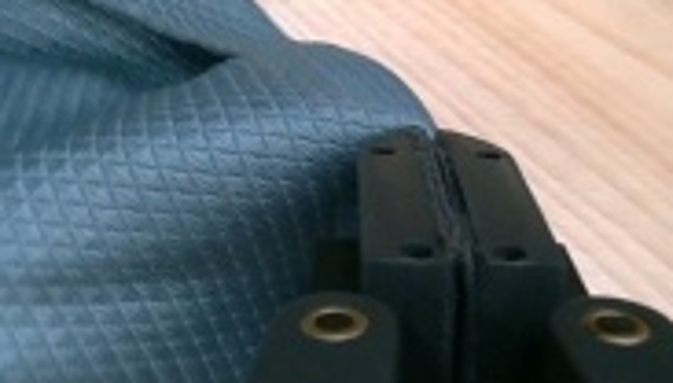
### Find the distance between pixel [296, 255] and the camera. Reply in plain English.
I'd say 11.3 centimetres.

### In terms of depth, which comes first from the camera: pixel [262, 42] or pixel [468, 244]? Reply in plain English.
Pixel [468, 244].

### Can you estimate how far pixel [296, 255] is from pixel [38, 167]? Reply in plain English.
About 3.6 centimetres.

